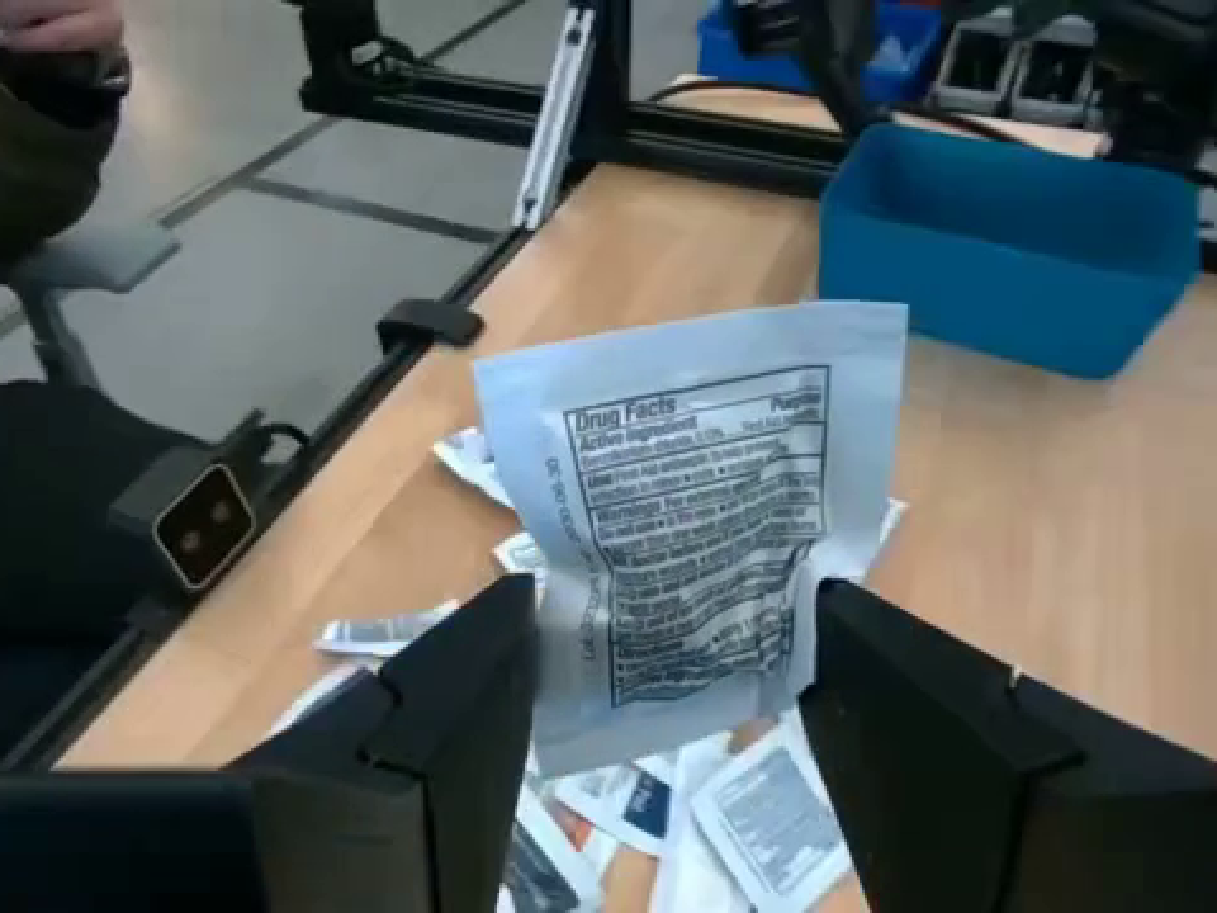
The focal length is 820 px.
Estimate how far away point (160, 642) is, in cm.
34.4
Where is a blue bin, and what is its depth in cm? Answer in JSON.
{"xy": [1096, 244], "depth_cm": 49.1}
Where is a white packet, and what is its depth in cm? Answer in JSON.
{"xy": [703, 414], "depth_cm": 10.4}
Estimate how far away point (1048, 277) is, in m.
0.414
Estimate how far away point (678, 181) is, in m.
0.611
